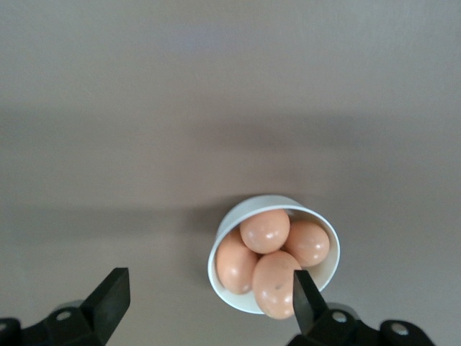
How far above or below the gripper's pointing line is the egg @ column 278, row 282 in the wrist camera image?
down: 26mm
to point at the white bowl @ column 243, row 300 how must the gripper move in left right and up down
right: 22mm, down: 67mm
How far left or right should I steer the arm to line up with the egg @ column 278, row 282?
right: 46mm
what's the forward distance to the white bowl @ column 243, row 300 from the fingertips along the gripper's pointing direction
83mm
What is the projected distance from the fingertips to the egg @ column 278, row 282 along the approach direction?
41mm
